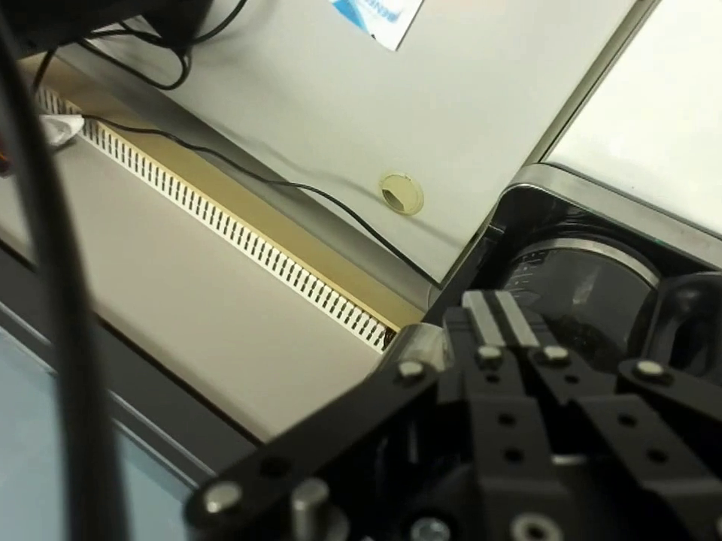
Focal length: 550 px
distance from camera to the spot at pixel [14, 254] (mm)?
720mm.
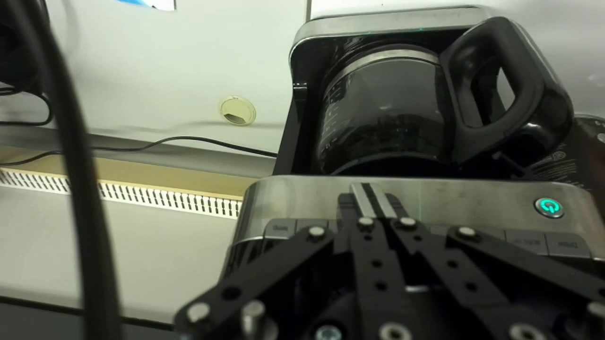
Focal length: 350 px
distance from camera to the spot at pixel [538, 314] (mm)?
103mm.
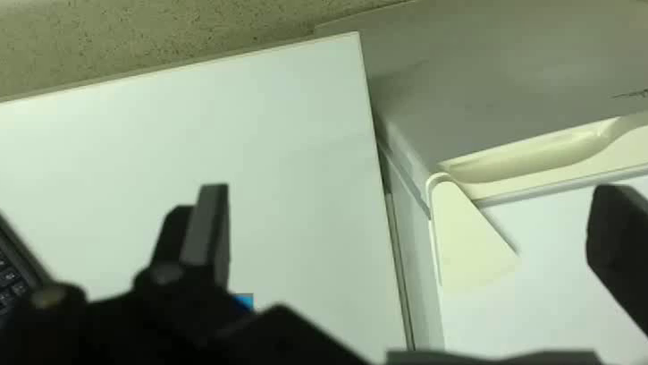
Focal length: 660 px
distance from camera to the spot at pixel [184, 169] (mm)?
736mm.
